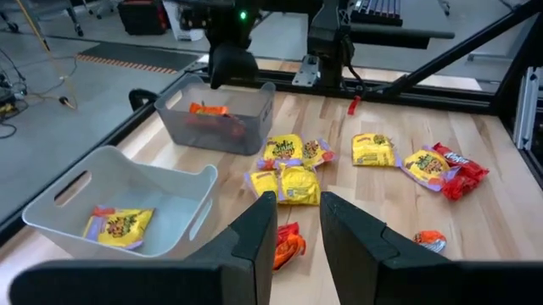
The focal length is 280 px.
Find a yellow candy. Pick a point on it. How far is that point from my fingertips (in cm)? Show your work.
Where the fingertips would meet: at (299, 202), depth ~ 11.0 cm
Yellow candy: at (374, 153), depth ~ 46.9 cm
Forward = object depth - fingertip depth = 46.9 - 11.0 = 35.9 cm
Right of the fingertips ~ 16.2 cm
Down from the fingertips ~ -2.1 cm
Straight-line distance = sqrt(forward**2 + right**2 + down**2) = sqrt(35.9**2 + 16.2**2 + (-2.1)**2) = 39.4 cm
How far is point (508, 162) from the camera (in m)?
0.462
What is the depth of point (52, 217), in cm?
33.5
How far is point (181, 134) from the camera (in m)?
0.497
